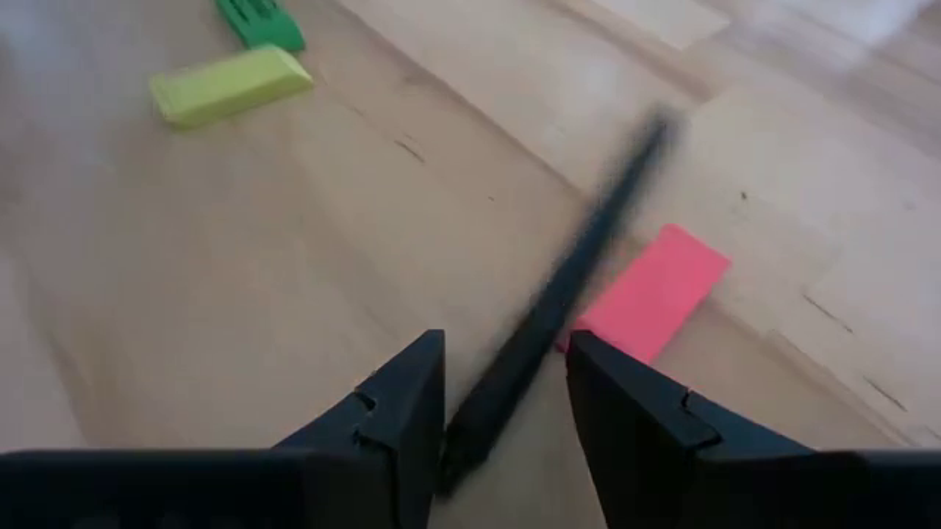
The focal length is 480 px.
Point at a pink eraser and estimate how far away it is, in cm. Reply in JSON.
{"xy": [656, 294], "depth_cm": 12.0}
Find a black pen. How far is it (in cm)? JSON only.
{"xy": [572, 279], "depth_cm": 12.8}
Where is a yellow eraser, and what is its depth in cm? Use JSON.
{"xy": [228, 84], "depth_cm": 15.9}
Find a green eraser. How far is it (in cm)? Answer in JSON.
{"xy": [263, 22], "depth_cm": 18.2}
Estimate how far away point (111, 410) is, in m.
0.104
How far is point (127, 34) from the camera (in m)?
0.184
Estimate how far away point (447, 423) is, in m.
0.106
